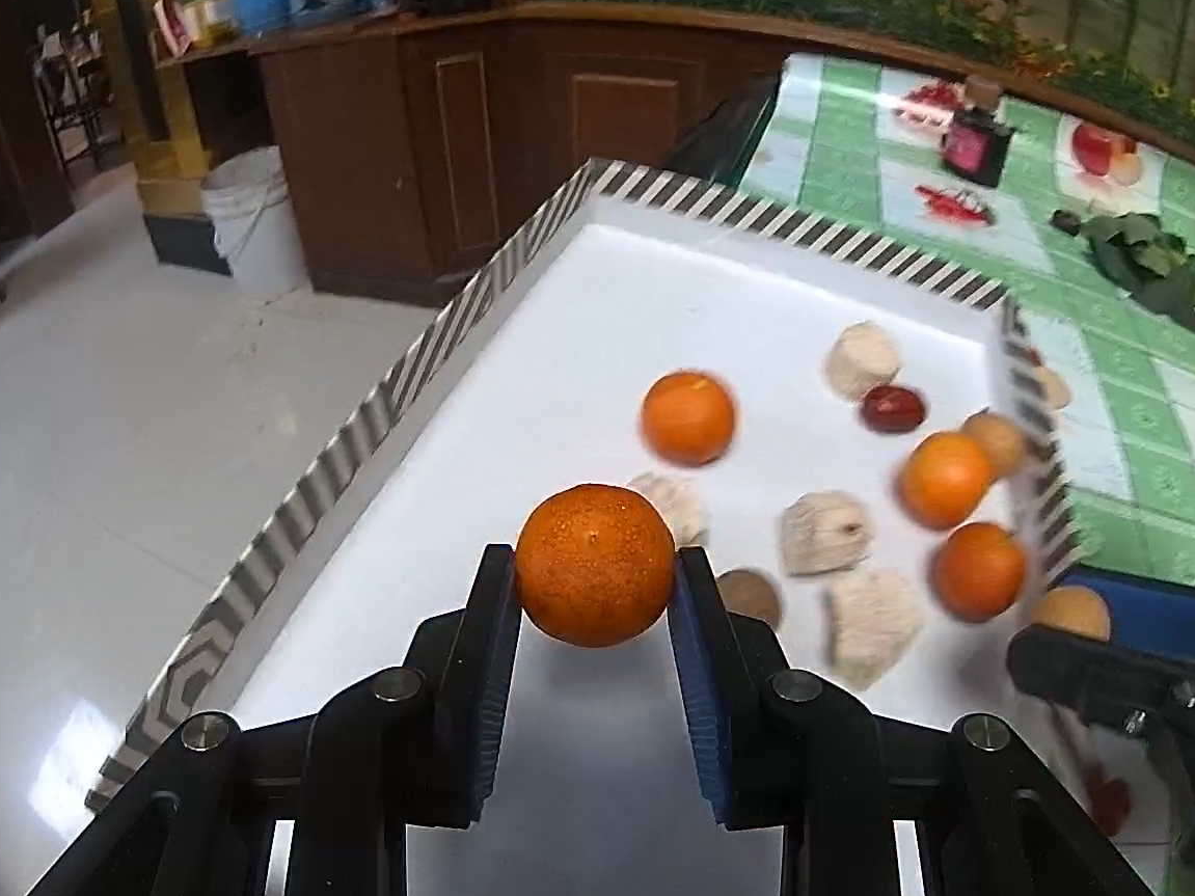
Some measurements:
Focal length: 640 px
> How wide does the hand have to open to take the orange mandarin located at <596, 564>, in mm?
29mm
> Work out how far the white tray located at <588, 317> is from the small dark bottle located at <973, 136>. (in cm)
40.1cm
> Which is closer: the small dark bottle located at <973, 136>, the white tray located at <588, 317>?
The white tray
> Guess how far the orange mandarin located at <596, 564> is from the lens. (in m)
0.107m
